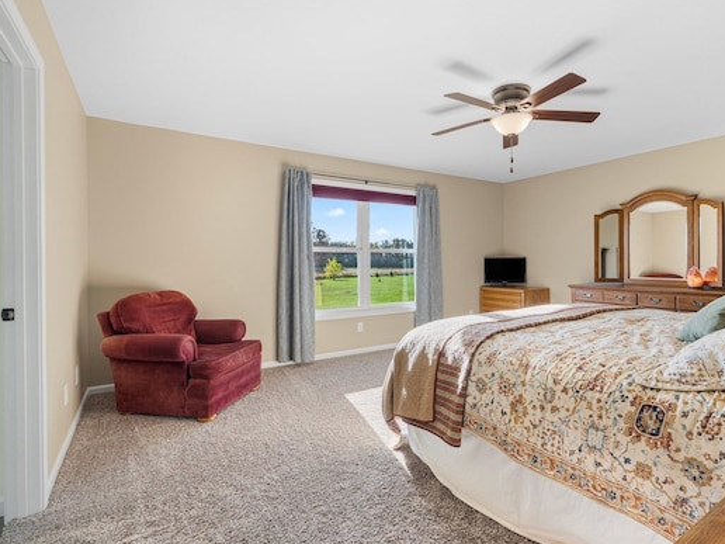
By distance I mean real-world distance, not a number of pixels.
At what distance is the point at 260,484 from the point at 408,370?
0.98 metres

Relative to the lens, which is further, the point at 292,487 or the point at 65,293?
the point at 65,293

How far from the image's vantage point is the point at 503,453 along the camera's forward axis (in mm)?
1716

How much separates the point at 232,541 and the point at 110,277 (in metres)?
2.86

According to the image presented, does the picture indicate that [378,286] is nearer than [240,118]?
No

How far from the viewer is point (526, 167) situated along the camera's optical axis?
5.00 metres

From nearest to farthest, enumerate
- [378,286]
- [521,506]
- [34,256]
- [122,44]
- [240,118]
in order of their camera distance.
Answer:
[521,506] → [34,256] → [122,44] → [240,118] → [378,286]

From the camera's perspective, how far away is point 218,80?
2.81 meters

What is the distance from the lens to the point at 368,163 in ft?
16.1

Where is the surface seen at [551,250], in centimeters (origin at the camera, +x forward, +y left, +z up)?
(525, -269, 30)

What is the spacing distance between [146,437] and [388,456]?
163cm

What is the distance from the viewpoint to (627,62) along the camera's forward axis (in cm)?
229

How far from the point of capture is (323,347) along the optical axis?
4.72 metres

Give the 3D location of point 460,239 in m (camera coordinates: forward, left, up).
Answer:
(5.60, -1.46, 0.48)

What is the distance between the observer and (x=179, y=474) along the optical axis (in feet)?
7.45

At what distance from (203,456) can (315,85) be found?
256cm

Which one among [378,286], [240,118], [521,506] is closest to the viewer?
[521,506]

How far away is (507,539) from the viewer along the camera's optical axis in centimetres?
162

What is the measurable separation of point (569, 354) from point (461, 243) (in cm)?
410

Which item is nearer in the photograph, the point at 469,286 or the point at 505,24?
the point at 505,24

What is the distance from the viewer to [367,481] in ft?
6.89

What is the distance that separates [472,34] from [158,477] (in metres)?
3.01

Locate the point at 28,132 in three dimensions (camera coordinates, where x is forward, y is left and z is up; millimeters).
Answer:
(1960, 1569, 662)
